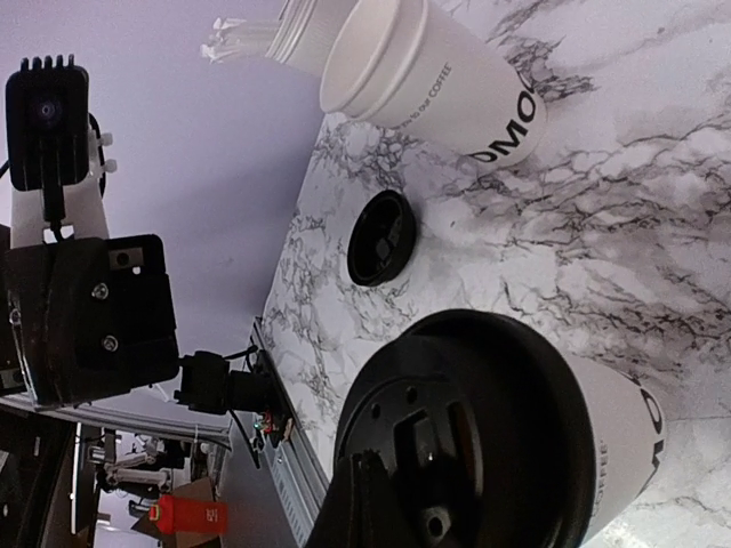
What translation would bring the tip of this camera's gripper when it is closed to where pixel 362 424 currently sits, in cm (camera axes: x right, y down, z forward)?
(0.1, -0.6, 1.9)

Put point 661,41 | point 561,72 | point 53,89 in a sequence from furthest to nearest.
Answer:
point 561,72 → point 661,41 → point 53,89

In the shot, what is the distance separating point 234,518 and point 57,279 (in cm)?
76.2

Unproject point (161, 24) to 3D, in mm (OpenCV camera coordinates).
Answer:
(-354, -447, 560)

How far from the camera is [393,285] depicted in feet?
1.130

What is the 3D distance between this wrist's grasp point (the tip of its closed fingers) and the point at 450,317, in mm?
47

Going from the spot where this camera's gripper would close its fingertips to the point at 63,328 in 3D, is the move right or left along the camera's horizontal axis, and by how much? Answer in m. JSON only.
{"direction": "left", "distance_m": 0.079}

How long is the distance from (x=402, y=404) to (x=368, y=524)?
1.46 inches

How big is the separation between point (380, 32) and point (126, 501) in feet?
14.346

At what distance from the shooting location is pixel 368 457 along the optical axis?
87mm

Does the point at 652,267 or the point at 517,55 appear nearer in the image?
the point at 652,267

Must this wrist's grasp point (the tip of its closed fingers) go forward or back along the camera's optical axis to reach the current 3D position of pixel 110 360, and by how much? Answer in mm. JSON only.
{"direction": "forward", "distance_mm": 38}

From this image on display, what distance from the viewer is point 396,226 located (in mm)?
353

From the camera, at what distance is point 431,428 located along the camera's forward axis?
8.4 centimetres

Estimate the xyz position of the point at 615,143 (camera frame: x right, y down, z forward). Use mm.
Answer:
(139, -69, 173)

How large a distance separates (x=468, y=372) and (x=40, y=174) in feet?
0.552

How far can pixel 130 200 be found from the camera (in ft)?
2.045

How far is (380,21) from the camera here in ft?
0.550

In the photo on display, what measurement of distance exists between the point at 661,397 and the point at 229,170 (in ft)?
2.302

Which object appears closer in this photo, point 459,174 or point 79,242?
point 79,242

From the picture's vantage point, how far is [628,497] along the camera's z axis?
9.1 cm

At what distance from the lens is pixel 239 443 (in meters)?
0.709

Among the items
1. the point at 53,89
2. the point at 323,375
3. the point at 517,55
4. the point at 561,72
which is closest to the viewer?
the point at 53,89

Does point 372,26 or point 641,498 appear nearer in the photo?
point 641,498

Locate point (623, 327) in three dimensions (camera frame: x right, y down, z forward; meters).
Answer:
(0.125, 0.026, 0.154)

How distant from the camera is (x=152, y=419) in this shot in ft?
2.454

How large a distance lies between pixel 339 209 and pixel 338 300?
12.6 centimetres
